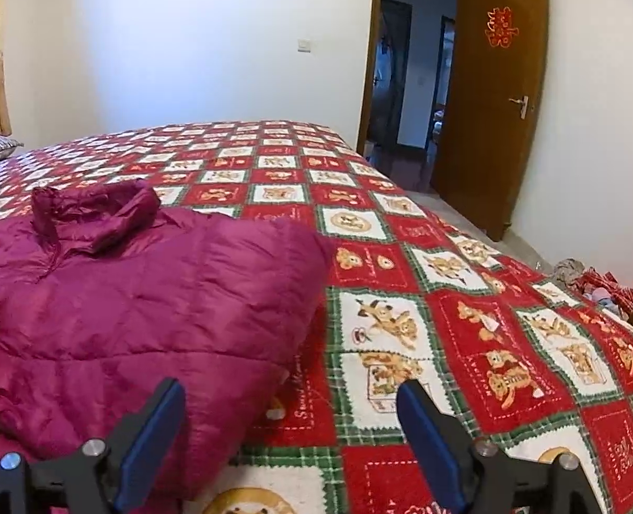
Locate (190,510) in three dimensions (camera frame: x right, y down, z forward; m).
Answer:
(-0.061, 0.124, 0.112)

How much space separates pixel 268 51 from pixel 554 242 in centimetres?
214.1

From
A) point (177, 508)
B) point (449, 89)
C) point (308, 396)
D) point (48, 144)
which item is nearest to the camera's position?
point (177, 508)

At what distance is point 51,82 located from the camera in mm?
1461

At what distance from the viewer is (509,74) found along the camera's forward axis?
1.58m

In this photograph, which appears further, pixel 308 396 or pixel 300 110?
pixel 300 110

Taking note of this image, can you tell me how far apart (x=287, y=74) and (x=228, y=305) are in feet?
7.24

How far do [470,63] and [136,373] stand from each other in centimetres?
271.5

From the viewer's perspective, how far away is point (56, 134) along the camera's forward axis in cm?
168.1

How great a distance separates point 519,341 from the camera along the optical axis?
243mm

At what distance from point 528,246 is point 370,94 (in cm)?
149.6

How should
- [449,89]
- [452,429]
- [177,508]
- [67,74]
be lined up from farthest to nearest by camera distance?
[449,89]
[67,74]
[177,508]
[452,429]

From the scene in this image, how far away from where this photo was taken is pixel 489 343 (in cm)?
23.5

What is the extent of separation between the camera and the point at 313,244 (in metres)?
0.20

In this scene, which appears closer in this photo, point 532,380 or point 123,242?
point 532,380

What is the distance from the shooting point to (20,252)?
0.26m

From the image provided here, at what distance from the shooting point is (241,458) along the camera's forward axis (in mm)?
144

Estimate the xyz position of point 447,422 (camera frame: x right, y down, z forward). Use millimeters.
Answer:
(40, 47, 80)

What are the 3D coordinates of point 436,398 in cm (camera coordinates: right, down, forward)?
(8.4, 9.3, 19.2)

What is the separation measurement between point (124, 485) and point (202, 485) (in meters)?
0.07

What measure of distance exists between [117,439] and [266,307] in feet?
0.33

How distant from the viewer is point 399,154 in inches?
155.87

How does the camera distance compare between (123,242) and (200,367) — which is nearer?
(200,367)
